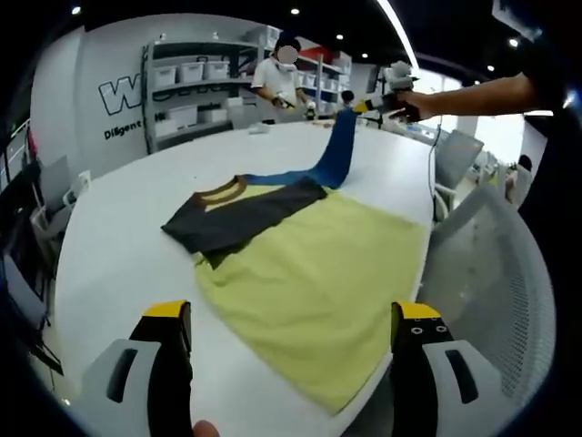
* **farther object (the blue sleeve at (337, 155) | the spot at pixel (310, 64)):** The spot at pixel (310, 64).
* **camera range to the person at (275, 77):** 1.4 m.
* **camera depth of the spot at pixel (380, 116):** 1.9 m.
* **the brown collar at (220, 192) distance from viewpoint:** 0.4 m.
